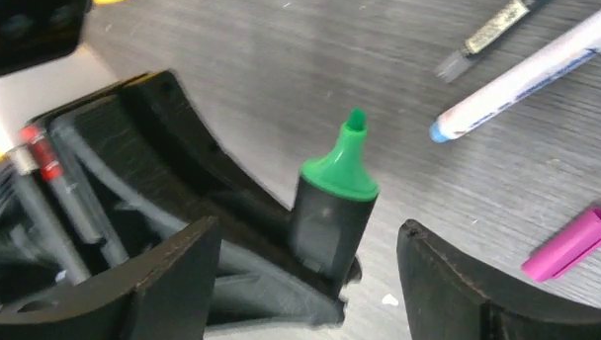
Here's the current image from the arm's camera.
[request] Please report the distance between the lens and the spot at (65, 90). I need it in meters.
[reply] about 0.17 meters
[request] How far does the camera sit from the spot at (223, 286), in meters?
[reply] about 0.17 meters
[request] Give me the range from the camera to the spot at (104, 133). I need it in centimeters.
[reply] about 15 centimeters
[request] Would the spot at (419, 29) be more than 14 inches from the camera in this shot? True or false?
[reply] false
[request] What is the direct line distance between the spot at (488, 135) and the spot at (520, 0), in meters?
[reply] about 0.06 meters
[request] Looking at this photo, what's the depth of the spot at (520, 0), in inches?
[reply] about 6 inches
